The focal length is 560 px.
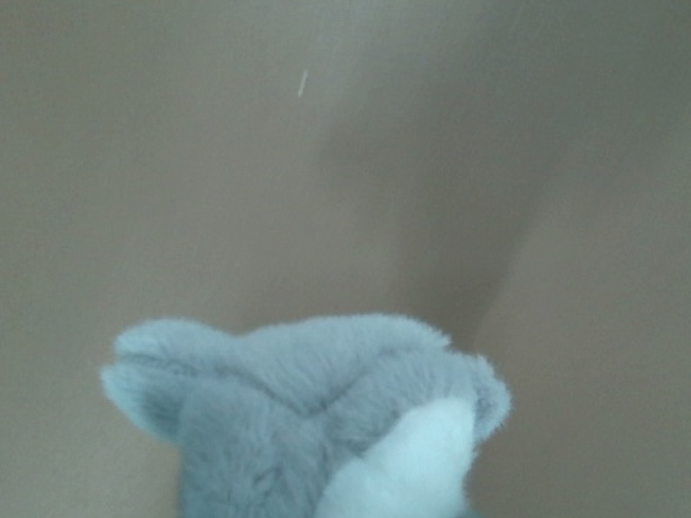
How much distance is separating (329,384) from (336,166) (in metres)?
0.15

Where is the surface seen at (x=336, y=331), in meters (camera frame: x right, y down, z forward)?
(-0.002, 0.020, 0.152)

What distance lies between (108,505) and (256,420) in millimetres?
213

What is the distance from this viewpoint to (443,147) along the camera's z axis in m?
0.26

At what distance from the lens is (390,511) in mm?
116

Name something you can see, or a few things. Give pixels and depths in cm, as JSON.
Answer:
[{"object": "plush", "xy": [306, 453], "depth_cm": 12.4}]

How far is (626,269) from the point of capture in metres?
0.27

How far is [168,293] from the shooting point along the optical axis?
0.28 meters

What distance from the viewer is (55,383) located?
0.932 feet

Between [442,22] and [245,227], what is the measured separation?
0.428 feet

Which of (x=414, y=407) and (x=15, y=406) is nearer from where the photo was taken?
(x=414, y=407)

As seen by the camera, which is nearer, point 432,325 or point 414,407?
point 414,407

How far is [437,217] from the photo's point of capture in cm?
26.7

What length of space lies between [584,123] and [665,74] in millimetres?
43

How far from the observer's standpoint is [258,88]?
0.26 metres

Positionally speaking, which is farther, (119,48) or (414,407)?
(119,48)

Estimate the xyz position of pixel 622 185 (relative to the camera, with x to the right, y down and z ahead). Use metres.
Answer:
(0.134, -0.036, 0.262)

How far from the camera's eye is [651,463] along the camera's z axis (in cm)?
28.5
